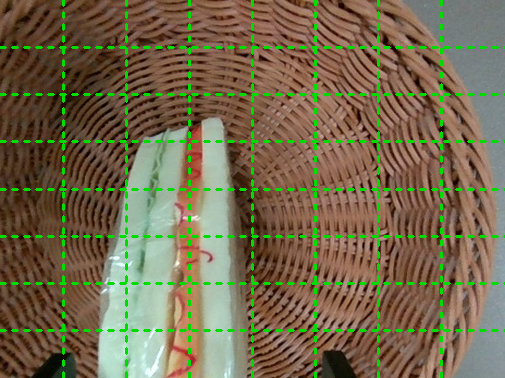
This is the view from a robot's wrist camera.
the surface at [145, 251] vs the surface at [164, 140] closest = The surface at [145, 251]
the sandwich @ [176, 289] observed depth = 6.2 inches
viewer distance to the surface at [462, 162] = 7.2 inches
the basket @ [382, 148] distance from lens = 8.9 inches
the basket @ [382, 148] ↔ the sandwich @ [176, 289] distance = 5.2 inches
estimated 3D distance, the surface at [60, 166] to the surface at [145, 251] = 4.8 inches
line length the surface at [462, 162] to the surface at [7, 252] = 10.1 inches
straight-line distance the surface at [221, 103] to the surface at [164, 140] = 1.7 inches
